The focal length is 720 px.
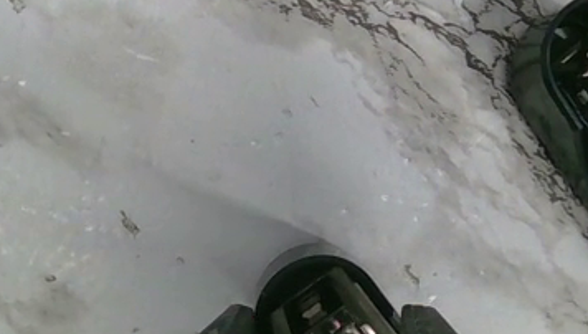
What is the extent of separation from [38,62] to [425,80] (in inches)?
3.42

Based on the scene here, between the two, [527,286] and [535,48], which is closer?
[535,48]

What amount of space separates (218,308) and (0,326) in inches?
1.97

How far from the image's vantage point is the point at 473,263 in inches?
7.09

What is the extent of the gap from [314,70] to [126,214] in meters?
0.055

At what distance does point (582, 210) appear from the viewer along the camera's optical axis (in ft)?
0.593

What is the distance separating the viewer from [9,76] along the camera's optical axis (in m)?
0.163

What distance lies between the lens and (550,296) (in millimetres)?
184

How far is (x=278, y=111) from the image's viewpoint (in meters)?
0.170

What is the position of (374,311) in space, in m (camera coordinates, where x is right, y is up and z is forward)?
(0.018, -0.033, 0.159)

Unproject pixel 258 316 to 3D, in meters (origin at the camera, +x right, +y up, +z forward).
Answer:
(-0.008, -0.034, 0.162)

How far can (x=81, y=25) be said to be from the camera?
163 mm

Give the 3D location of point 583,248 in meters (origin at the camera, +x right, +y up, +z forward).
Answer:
(0.077, -0.022, 0.182)

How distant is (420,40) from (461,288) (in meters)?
0.064

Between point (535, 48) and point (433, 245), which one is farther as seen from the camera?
point (433, 245)

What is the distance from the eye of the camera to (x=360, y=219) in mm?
175

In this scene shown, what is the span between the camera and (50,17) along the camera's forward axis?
0.532 feet

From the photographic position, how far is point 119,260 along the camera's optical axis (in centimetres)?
17.1

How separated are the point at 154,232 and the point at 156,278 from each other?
0.011 metres

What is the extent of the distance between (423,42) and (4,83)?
94 millimetres
